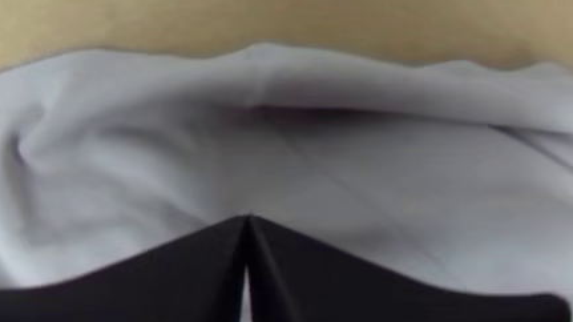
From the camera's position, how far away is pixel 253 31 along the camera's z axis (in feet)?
0.511

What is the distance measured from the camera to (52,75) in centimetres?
13.4

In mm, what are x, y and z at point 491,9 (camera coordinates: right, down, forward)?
(95, -66, 187)

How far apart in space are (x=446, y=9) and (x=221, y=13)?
0.095m

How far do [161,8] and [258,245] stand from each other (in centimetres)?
10.3

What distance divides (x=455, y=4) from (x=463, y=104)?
6.1cm

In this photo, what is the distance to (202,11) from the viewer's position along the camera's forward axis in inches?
6.08

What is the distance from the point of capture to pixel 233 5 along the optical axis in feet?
0.519

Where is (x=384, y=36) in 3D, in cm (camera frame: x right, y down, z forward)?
(3.8, -4.6, 16.7)

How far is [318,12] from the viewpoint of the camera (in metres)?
0.165

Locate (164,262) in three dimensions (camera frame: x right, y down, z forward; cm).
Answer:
(-2.0, 1.7, 7.4)

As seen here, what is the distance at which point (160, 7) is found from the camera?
0.152m

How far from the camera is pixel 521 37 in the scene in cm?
18.5

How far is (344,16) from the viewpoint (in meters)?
0.167

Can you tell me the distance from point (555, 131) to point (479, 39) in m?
0.052

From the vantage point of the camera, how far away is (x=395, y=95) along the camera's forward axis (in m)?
0.145
